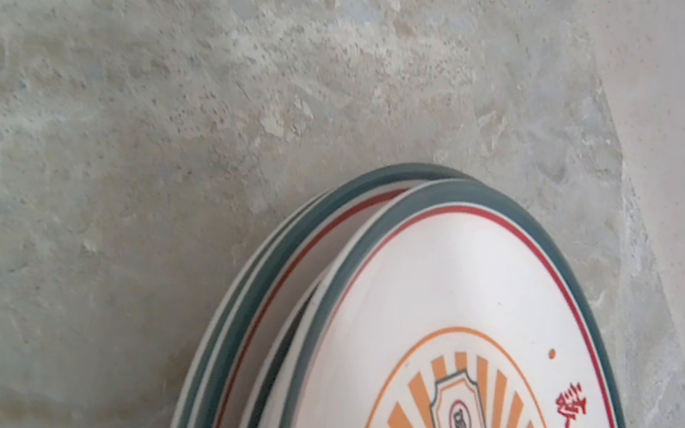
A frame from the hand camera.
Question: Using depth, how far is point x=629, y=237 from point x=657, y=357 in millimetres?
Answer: About 72 millimeters

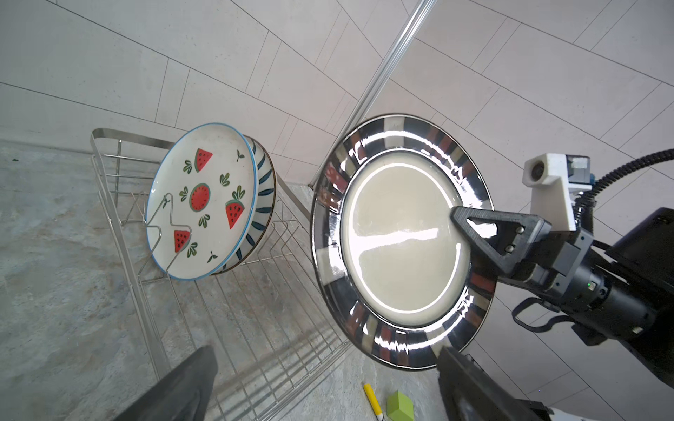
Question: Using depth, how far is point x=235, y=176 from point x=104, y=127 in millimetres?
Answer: About 338 millimeters

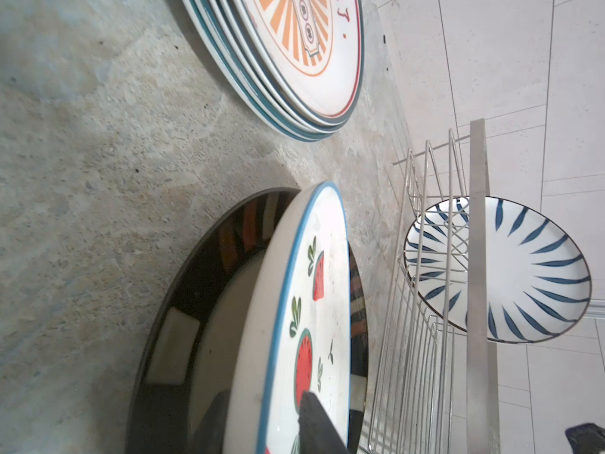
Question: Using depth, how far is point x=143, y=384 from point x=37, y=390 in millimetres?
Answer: About 36 millimeters

